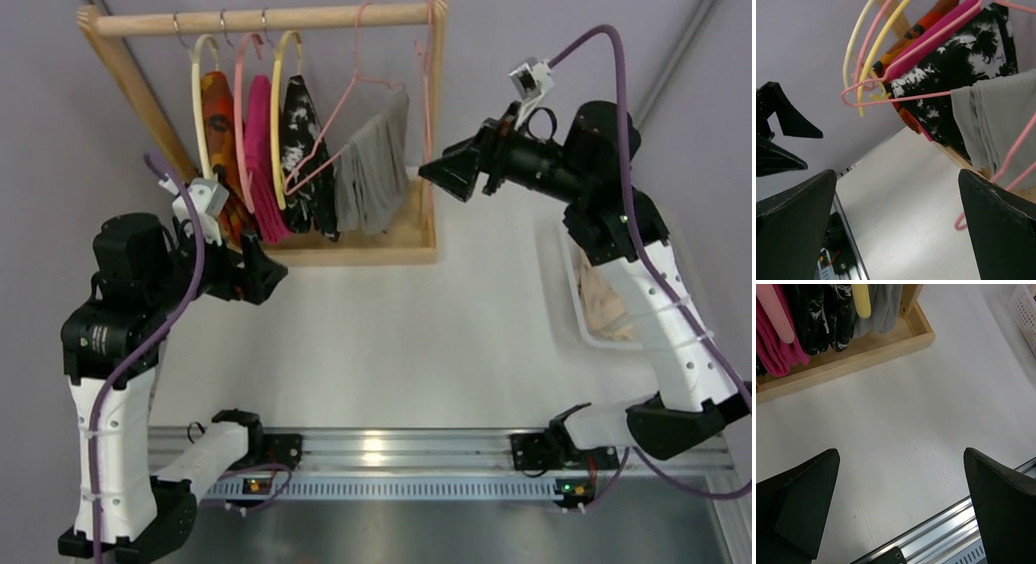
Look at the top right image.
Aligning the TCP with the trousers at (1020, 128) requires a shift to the right.
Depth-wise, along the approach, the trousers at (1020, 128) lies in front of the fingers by 161 mm.
